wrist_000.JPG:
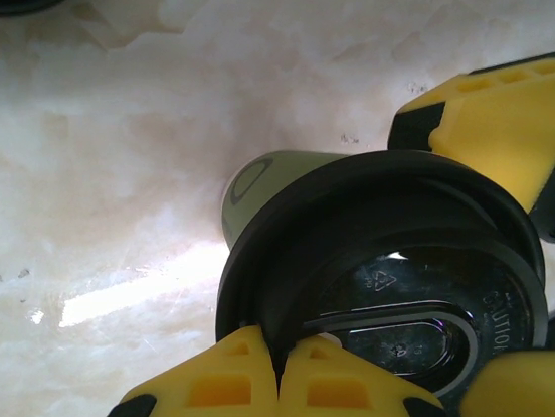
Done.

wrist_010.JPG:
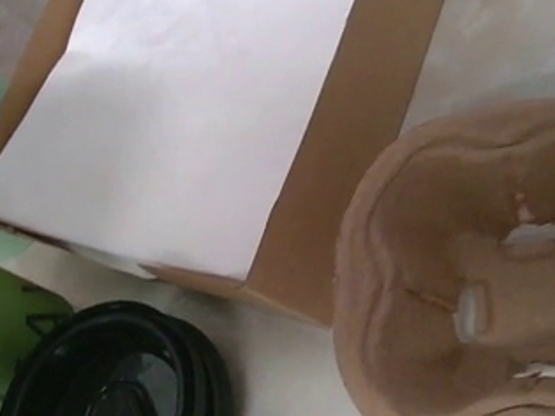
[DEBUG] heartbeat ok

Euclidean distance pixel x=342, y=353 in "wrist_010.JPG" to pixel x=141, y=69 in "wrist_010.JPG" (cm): 19.6
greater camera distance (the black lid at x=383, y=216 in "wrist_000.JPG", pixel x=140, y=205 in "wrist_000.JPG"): pixel x=140, y=205 in "wrist_000.JPG"
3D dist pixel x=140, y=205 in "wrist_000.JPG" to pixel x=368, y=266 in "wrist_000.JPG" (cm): 14.1
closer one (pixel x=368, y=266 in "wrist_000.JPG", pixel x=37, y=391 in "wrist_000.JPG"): pixel x=368, y=266 in "wrist_000.JPG"
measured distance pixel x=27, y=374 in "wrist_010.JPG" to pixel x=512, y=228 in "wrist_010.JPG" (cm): 19.9
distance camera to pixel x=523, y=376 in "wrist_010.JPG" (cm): 21.8
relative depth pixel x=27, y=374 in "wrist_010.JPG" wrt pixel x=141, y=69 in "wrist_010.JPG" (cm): -6.0
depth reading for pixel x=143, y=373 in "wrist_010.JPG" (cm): 29.0
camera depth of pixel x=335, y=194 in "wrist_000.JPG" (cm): 8.8
